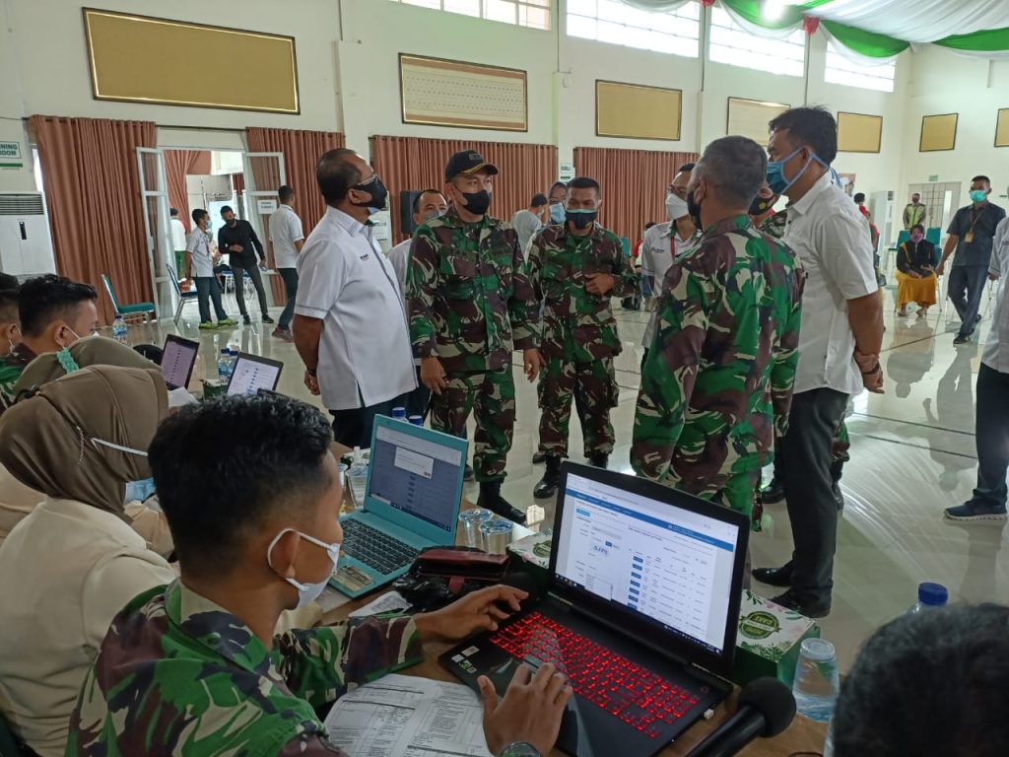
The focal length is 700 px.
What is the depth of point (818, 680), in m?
1.082
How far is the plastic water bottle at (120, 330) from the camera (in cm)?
444.1
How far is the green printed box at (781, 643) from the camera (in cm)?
110.9
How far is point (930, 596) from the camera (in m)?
1.134
